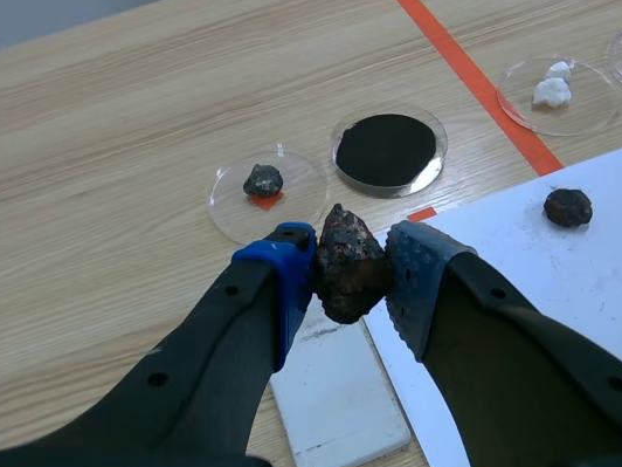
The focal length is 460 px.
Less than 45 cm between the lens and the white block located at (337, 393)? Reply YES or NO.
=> YES
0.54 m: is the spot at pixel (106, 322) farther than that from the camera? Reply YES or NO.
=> NO
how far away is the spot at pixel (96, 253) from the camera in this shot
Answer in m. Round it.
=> 0.34 m
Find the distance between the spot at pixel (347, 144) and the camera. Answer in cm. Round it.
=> 37 cm
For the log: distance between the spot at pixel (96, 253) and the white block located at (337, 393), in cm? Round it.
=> 21 cm
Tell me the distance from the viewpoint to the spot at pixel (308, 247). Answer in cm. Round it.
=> 14 cm
